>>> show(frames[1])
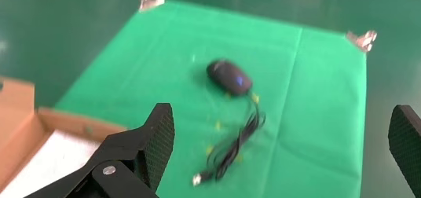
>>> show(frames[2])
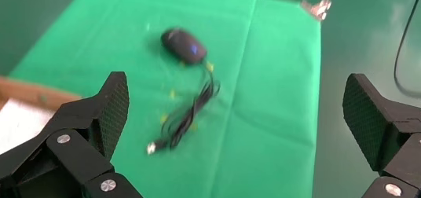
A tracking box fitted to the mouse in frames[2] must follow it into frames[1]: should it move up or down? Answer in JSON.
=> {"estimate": "down"}
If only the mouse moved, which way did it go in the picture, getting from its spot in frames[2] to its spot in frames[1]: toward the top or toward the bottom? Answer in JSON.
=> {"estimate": "toward the bottom"}
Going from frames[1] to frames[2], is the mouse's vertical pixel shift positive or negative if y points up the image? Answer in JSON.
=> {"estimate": "positive"}
